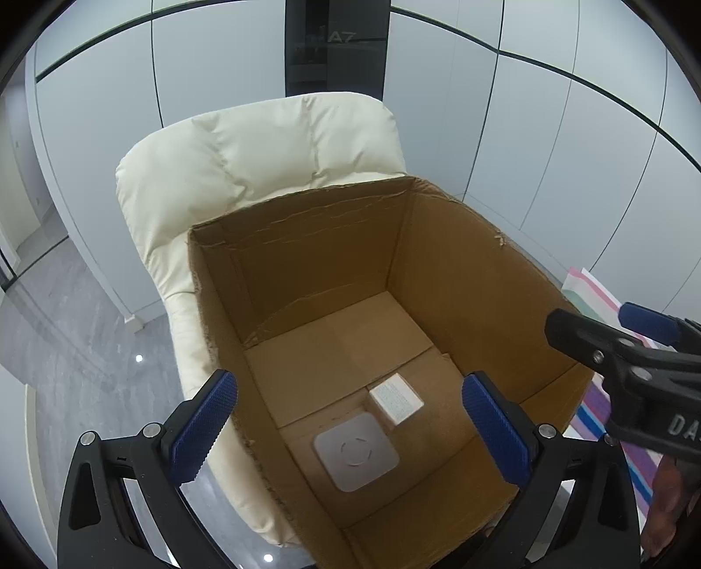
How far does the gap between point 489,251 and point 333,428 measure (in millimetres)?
262

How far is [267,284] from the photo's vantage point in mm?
322

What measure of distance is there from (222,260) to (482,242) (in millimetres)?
278

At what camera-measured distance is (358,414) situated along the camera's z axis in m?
0.33

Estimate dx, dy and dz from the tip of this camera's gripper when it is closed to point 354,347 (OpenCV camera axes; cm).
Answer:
(0.9, 4.2, 25.9)

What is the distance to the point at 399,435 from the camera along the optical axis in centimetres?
30.7

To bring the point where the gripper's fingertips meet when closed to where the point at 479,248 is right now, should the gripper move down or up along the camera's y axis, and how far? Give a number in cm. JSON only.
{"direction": "up", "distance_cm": 8.7}

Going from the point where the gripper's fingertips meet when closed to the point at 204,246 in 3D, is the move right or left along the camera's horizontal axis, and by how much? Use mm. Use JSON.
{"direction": "left", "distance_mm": 138}

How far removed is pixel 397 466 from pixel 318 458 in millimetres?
97

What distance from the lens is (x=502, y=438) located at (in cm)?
6.9

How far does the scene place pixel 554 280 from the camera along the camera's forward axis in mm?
1152

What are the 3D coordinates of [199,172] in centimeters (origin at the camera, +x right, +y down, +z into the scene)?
(-21.8, -17.9, 31.9)

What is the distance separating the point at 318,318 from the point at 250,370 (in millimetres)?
133

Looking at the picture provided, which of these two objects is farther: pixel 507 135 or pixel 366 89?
pixel 507 135

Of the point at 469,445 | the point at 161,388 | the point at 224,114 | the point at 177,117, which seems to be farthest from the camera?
the point at 161,388

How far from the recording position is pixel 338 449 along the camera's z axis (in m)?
0.27

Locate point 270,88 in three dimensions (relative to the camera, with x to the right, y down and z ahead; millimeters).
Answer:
(-230, -608, 593)

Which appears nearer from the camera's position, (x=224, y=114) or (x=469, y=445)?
(x=469, y=445)

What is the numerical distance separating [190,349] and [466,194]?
1699 mm

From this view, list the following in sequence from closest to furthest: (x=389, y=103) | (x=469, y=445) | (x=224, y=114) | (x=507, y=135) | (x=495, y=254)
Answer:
1. (x=495, y=254)
2. (x=469, y=445)
3. (x=224, y=114)
4. (x=389, y=103)
5. (x=507, y=135)

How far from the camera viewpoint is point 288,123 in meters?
0.38

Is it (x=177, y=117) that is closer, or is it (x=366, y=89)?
(x=177, y=117)

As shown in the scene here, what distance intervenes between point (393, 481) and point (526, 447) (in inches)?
10.95

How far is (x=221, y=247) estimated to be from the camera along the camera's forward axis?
0.24 m

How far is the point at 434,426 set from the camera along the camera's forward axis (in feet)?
1.03

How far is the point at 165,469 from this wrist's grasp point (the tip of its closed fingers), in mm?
97

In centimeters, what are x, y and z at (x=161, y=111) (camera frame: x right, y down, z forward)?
(-50.2, -49.4, 46.1)
